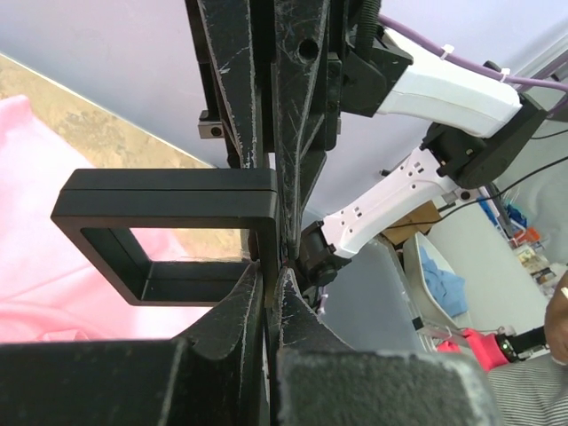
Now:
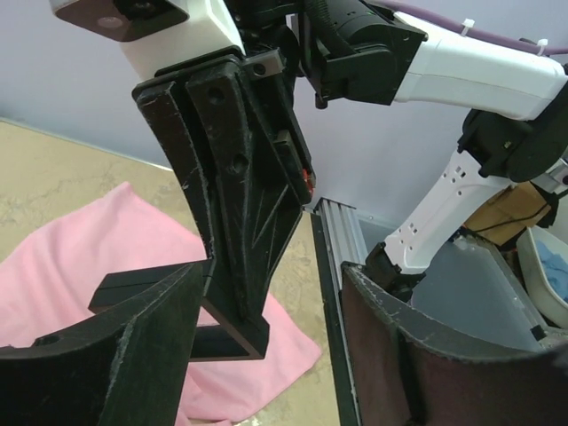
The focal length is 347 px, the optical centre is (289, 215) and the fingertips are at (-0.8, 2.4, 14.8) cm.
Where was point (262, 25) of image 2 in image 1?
out of view
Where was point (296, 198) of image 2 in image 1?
[325, 137]
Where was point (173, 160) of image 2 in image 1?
[215, 30]
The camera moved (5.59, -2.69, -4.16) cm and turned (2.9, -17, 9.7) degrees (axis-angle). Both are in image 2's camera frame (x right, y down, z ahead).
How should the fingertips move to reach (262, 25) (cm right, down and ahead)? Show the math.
Match in image 1: out of view, so can't triangulate
Estimated depth ≈ 21.5 cm
Right of the camera = (x − centre x) × depth ÷ focal length = (262 − 289) × 21.5 ÷ 347 = -1.7 cm
Down from the camera = (y − centre y) × depth ÷ focal length = (25 − 215) × 21.5 ÷ 347 = -11.8 cm
Offset = (right, down, depth) − fingertips = (-1.7, -11.8, 21.5) − (-0.8, 2.4, 14.8) = (-0.9, -14.2, 6.7) cm
If I closed now, would that point be between the fingertips? no
